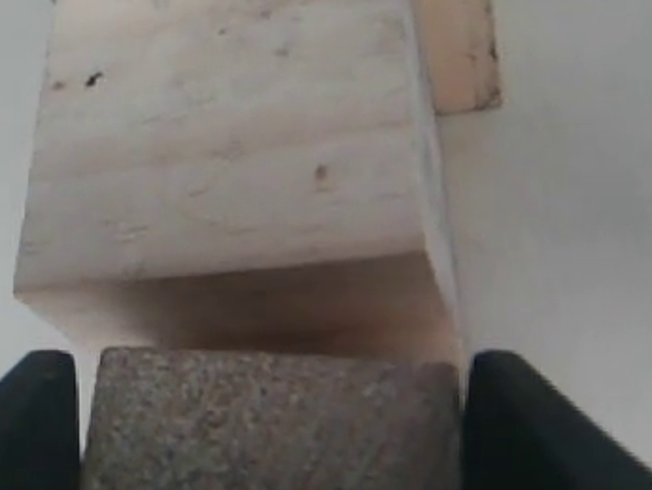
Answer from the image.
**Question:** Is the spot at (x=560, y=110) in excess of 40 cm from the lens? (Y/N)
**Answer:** N

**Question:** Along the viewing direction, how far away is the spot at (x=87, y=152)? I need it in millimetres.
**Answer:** ~132 mm

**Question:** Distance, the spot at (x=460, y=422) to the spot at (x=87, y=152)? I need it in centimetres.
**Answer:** ~6.4 cm

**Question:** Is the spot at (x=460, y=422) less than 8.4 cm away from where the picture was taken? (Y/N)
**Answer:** N

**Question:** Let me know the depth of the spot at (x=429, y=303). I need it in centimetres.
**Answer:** ~12.7 cm

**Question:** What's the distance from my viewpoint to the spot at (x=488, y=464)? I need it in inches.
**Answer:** ~4.2 in

